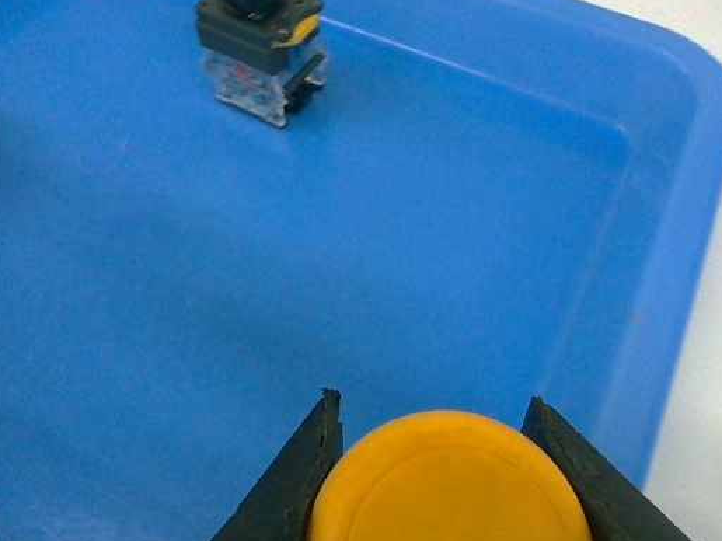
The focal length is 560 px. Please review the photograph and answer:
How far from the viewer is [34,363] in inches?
6.52

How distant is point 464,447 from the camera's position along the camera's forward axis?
0.075 meters

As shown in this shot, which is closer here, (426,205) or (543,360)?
(543,360)

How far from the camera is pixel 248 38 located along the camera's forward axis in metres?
0.187

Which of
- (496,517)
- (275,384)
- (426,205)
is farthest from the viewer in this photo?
(426,205)

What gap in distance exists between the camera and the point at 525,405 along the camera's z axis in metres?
0.158

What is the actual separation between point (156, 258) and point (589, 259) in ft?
0.462

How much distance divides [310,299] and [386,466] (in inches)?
4.17

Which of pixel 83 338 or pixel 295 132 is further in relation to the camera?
pixel 295 132

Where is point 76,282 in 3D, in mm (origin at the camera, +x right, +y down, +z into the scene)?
(-89, 4, 181)

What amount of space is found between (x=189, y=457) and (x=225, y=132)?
12.0 cm

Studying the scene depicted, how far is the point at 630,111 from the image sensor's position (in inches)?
8.16

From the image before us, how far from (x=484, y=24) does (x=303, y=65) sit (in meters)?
0.073

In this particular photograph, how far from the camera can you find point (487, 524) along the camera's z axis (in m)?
0.070

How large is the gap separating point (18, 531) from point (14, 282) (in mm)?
77

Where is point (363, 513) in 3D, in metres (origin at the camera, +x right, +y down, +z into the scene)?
(0.000, 0.031, 0.070)

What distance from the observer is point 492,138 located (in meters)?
0.214

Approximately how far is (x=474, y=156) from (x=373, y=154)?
0.122ft

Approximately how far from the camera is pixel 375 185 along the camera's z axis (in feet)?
0.659

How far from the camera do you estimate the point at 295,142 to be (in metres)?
0.212

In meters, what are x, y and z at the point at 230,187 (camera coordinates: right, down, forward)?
(-0.045, -0.029, 0.201)

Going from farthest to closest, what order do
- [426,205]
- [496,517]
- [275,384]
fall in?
1. [426,205]
2. [275,384]
3. [496,517]
